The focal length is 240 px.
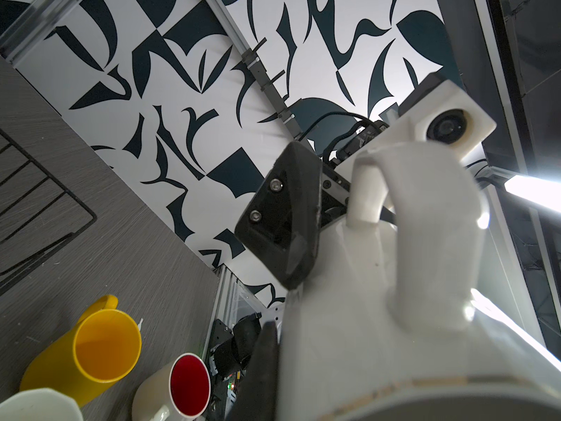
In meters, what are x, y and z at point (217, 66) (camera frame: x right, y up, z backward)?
(-0.162, 0.352, -0.601)

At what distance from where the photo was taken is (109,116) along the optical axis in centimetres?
62.6

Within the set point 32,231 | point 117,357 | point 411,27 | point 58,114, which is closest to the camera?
point 117,357

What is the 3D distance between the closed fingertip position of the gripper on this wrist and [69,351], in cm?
30.2

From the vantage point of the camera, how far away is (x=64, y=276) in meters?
0.387

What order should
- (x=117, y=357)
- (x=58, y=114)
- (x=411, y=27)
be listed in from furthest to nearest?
(x=411, y=27), (x=58, y=114), (x=117, y=357)

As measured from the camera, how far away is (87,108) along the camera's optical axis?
61.6 centimetres

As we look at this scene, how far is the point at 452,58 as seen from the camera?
0.633 metres

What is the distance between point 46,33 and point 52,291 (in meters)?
0.568

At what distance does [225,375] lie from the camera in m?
0.523

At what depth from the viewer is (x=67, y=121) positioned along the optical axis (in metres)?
0.622

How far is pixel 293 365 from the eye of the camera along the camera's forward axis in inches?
2.72

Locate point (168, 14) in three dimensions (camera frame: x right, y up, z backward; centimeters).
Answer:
(-27.0, 44.2, -55.4)

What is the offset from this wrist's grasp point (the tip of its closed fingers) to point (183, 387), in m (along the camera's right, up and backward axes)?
(-0.167, -0.235, -0.320)

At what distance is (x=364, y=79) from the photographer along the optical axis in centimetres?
63.7

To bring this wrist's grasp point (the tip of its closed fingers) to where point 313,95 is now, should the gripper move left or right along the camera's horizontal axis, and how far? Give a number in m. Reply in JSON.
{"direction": "right", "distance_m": 0.094}

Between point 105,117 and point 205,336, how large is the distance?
0.591 meters

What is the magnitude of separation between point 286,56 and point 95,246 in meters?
0.595

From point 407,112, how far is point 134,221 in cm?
62.7

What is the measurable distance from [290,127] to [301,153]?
55.4cm

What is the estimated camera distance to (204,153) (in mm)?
681

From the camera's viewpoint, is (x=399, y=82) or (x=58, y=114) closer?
(x=58, y=114)

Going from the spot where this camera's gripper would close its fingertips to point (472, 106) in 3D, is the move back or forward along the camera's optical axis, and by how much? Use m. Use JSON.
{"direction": "forward", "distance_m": 0.024}

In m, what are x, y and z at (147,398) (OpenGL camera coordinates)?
(-0.196, -0.258, -0.361)

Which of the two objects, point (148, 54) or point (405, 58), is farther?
point (405, 58)

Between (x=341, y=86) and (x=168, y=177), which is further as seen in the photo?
(x=168, y=177)

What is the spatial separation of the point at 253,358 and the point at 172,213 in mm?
741
